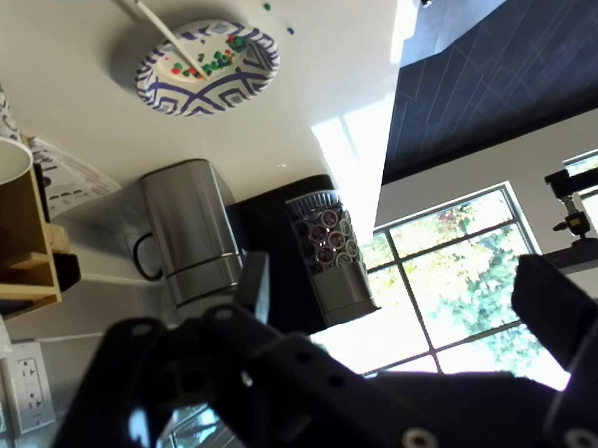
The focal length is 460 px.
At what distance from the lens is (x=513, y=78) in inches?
118.26

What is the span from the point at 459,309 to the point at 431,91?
213.1 centimetres

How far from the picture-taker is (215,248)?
0.69 m

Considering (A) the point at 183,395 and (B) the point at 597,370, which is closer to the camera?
(B) the point at 597,370

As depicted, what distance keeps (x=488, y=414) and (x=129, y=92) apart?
0.51m

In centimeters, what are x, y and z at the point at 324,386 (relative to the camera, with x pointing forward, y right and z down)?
(8.4, 0.5, 3.0)

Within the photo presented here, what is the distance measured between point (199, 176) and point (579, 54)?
10.438 ft

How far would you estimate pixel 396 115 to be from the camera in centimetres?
297.6

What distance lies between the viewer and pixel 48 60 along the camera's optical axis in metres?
0.42

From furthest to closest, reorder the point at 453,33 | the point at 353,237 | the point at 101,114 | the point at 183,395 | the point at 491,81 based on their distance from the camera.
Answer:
the point at 491,81
the point at 453,33
the point at 353,237
the point at 101,114
the point at 183,395

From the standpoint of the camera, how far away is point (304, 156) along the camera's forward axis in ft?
2.83

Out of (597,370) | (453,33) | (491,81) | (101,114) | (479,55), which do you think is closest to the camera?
(597,370)

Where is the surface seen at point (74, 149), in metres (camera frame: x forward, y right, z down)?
(0.581, -0.284, -0.095)

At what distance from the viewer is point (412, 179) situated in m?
4.23

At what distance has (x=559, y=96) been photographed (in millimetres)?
3597

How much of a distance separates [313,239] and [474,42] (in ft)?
6.34

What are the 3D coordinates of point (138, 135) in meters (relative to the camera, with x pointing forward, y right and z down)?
(0.597, -0.209, -0.116)

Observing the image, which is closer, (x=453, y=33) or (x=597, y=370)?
(x=597, y=370)

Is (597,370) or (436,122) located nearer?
(597,370)

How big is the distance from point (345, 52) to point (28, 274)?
0.44 metres

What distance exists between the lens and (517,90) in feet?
10.62

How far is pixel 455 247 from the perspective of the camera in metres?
4.16

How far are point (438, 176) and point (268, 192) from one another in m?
3.48
